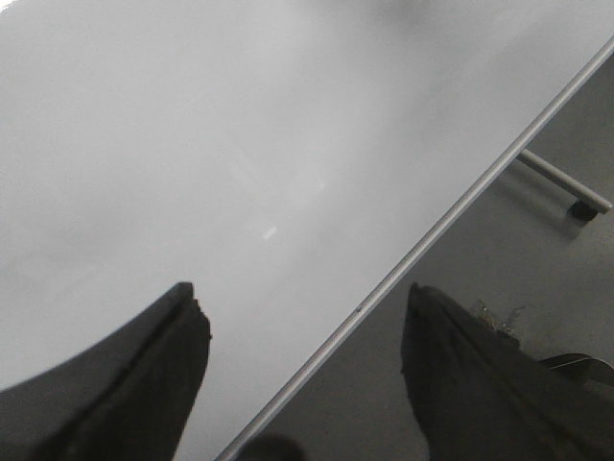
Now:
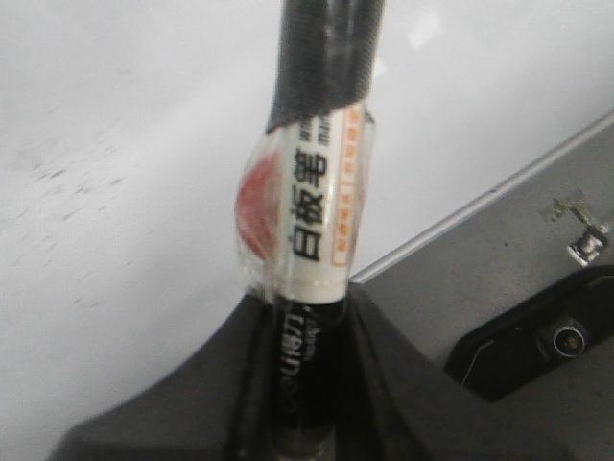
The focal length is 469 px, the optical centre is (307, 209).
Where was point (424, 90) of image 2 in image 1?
[258, 235]
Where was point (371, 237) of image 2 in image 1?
[253, 381]
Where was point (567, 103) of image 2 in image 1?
[390, 225]
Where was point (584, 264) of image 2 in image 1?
hidden
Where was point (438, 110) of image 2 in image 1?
[278, 250]
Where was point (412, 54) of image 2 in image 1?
[236, 209]
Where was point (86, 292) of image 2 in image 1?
out of view
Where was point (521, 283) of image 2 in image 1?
hidden
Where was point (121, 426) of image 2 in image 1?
on the gripper
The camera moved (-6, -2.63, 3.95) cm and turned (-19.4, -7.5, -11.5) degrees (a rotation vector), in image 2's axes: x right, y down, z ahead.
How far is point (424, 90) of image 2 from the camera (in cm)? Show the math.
Match in image 1: (258, 235)
Lens distortion: small
Without the rotation = (258, 235) rotated by (19.4, 7.5, 11.5) degrees = (331, 69)
Parallax in x = 331 - 424 = -93 px
Pixels from centre = 331 - 307 = 24 px
Depth = (focal length * move right - pixels from centre * move ahead) / parallax = (469 * (-6) - 24 * 3.95) / (-93) = (-2814 - 94.8) / (-93) = -2908.8 / (-93) = 31.3 cm
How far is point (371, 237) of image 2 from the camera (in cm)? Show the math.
Match in image 1: (253, 381)
Lens distortion: small
Without the rotation = (253, 381) rotated by (19.4, 7.5, 11.5) degrees = (301, 208)
Parallax in x = 301 - 371 = -70 px
Pixels from centre = 301 - 307 = -6 px
Depth = (focal length * move right - pixels from centre * move ahead) / parallax = (469 * (-6) - (-6) * 3.95) / (-70) = (-2814 - (-23.7)) / (-70) = -2790.3 / (-70) = 39.9 cm
